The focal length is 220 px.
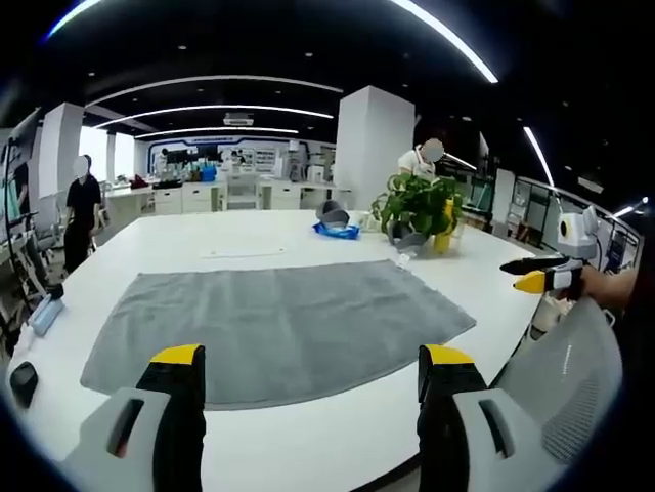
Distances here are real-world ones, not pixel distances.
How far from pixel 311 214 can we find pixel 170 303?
0.888 meters

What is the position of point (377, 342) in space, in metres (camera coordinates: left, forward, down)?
(-0.091, 0.308, 0.146)

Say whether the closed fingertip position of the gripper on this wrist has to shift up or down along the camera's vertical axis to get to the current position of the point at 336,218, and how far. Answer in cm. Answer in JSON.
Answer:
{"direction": "up", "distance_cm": 16.2}

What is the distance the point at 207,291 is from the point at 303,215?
0.765 meters

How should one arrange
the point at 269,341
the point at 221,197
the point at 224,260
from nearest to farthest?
the point at 269,341
the point at 224,260
the point at 221,197

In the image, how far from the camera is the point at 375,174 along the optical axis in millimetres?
3301

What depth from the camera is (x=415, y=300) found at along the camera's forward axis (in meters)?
0.430

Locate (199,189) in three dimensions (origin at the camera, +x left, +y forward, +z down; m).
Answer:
(1.487, 2.327, -0.747)

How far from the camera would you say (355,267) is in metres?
0.573

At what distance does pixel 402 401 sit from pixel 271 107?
5.531 m

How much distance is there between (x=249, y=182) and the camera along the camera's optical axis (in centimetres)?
268.7

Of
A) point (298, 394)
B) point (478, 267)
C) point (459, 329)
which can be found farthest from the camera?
point (478, 267)

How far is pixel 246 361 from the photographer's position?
9.91 inches

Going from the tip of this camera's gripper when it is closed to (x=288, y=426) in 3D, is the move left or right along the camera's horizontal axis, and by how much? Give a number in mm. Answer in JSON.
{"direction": "left", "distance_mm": 30}

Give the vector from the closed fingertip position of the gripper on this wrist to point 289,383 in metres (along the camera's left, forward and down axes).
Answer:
(0.034, 0.103, 0.114)

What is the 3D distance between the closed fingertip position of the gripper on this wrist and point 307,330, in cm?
21.7

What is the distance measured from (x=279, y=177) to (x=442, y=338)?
3646 mm

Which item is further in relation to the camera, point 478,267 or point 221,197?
point 221,197

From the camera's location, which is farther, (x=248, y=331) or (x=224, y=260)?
(x=224, y=260)

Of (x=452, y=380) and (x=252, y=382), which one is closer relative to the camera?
(x=452, y=380)

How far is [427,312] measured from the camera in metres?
0.391

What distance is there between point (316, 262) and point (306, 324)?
253 mm

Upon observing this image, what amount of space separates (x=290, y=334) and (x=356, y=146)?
11.787 ft

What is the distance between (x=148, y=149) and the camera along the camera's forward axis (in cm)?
449.1

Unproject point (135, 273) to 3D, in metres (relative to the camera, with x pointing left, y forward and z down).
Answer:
(0.460, 0.397, 0.060)

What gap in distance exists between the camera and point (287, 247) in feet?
2.163

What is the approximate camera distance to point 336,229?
0.812 meters
